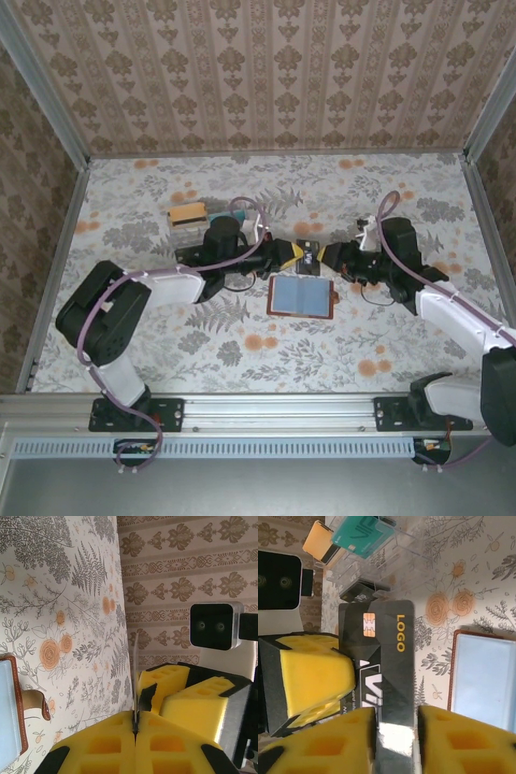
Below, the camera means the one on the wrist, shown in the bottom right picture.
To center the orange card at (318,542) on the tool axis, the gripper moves twelve centimetres to the left and three centimetres up.
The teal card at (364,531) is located twenty-six centimetres from the end effector's fingertips.
